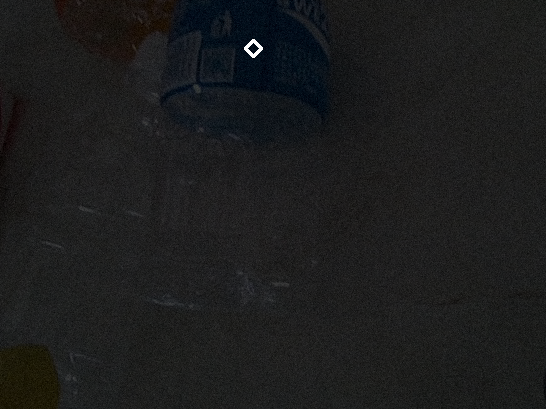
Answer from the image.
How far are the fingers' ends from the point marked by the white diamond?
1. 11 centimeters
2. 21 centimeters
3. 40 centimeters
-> 1
